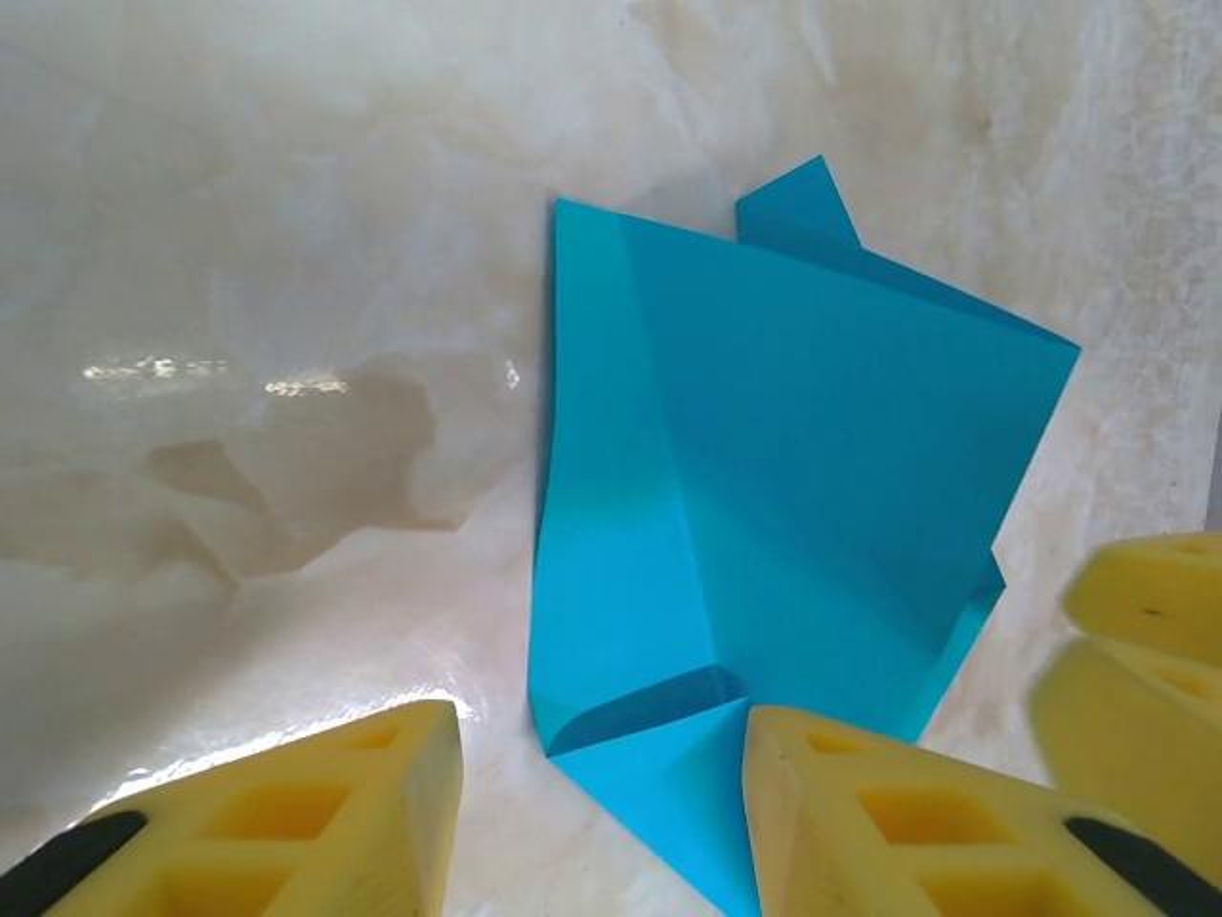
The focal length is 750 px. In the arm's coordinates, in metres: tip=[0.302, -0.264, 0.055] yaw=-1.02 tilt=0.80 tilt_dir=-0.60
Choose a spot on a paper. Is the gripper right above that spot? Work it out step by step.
Paper: pixel (802, 497)
Where the gripper would land: (429, 641)
Gap right in the picture: about 0.056 m
Gap up in the picture: about 0.022 m
Picture right, in the arm's axes = (cos(yaw), sin(yaw)) = (cos(-1.02), sin(-1.02)) = (0.523, -0.852)
Picture up, in the arm's axes = (-sin(yaw), cos(yaw)) = (0.852, 0.523)
Move = gap right * picture right + gap up * picture up = 0.056 * (0.523, -0.852) + 0.022 * (0.852, 0.523) = (0.048, -0.036) m
New position = tip + move = (0.302, -0.264) + (0.048, -0.036) = (0.350, -0.300) m
Length of the move = sqrt(0.048^2 + (-0.036)^2) = 0.060 m
Lined up (within 0.02 m)? 0.060 >= 0.02, so no
